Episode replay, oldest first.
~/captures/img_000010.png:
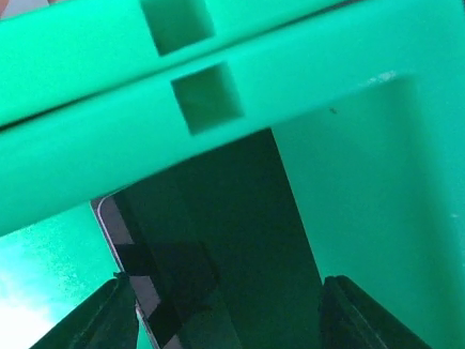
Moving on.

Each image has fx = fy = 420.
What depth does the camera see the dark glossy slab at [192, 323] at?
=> approx. 11.9 centimeters
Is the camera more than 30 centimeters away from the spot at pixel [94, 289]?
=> no
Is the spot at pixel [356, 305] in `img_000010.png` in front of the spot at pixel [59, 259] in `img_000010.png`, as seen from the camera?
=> yes
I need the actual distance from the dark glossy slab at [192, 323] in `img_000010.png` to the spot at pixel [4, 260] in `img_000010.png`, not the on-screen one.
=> approx. 5.7 centimeters
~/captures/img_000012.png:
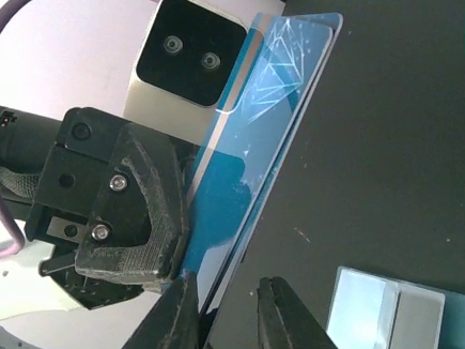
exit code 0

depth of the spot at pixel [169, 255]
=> approx. 11.4 centimeters
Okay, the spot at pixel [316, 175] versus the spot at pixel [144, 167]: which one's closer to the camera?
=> the spot at pixel [144, 167]
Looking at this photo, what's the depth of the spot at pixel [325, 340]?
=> approx. 6.8 centimeters
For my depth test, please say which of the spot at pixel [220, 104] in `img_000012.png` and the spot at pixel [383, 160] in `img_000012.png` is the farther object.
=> the spot at pixel [383, 160] in `img_000012.png`
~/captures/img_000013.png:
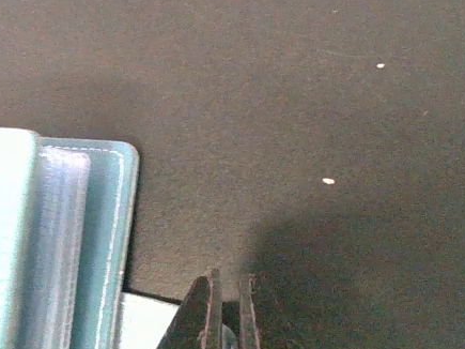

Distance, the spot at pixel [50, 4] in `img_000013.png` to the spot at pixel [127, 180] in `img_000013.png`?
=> approx. 6.7 centimeters
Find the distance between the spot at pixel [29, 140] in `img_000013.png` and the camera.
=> approx. 9.2 centimeters
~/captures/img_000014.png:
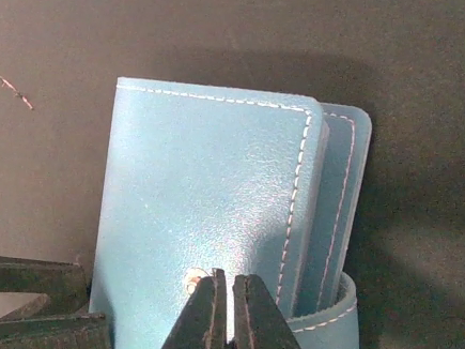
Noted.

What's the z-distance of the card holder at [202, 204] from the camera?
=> approx. 11.4 centimeters
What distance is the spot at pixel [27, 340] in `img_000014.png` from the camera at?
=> approx. 11.4 centimeters
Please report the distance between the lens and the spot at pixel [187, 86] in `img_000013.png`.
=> approx. 11.9 centimeters
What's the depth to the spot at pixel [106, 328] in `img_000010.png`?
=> approx. 7.7 centimeters
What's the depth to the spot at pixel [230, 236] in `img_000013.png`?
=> approx. 11.3 centimeters
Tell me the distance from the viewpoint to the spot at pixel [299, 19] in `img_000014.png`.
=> approx. 12.0 centimeters
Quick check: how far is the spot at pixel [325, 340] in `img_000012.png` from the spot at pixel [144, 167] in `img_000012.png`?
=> approx. 9.3 centimeters
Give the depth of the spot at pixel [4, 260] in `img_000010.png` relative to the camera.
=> approx. 12.0 centimeters
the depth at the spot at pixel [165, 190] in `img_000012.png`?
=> approx. 13.1 centimeters
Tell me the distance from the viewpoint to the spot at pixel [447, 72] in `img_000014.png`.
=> approx. 10.2 centimeters
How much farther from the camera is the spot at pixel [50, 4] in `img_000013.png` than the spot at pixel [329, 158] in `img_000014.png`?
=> 2.3 centimeters
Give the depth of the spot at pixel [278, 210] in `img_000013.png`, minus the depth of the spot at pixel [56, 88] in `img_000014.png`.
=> -6.3 centimeters
